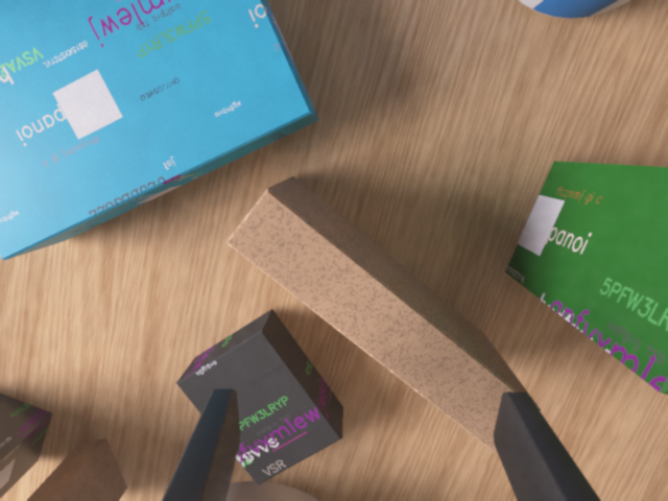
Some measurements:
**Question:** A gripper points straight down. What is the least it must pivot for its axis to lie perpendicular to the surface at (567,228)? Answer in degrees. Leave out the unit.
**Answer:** 90

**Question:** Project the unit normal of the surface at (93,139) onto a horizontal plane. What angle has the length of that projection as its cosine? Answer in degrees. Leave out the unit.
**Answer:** 90

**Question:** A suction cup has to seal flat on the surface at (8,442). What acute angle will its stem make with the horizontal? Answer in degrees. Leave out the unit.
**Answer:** 0

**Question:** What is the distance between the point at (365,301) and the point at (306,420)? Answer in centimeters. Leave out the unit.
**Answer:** 8.0

